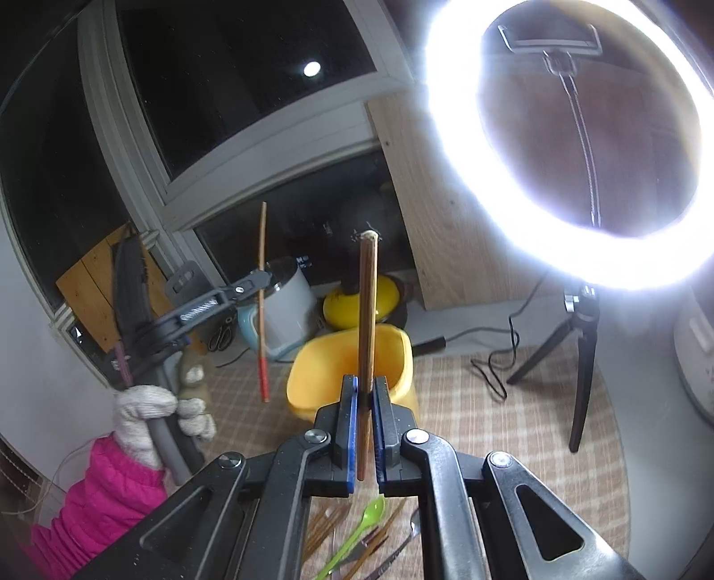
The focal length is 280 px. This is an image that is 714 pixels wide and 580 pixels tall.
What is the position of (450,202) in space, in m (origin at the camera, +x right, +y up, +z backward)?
(0.153, 0.180, -0.419)

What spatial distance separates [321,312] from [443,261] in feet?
0.82

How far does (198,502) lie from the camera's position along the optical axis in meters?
0.05

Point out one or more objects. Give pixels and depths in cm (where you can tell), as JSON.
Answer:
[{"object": "container", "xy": [348, 370]}, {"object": "lit ring light", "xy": [576, 147]}, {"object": "green spoon", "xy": [357, 536], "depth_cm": 25.3}, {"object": "tripod", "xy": [580, 357], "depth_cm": 21.6}, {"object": "brown chopstick", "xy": [367, 321], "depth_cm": 9.7}]

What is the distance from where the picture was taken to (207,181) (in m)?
0.52

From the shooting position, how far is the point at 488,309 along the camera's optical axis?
1.610 ft

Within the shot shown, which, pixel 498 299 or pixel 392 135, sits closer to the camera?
pixel 392 135

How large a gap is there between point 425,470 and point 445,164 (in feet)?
1.45

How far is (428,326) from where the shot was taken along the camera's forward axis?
51.6 centimetres

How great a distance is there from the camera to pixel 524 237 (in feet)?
0.69

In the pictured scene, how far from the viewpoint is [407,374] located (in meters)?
0.27

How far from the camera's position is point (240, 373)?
0.59 m

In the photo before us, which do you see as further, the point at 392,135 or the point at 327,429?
the point at 392,135

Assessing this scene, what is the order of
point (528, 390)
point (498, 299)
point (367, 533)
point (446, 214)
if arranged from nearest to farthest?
1. point (367, 533)
2. point (528, 390)
3. point (446, 214)
4. point (498, 299)

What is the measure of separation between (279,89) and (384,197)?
32.5 centimetres

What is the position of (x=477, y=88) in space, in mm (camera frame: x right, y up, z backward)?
(92, 173, -147)

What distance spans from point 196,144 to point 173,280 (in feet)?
1.24

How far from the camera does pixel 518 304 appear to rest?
47.1cm
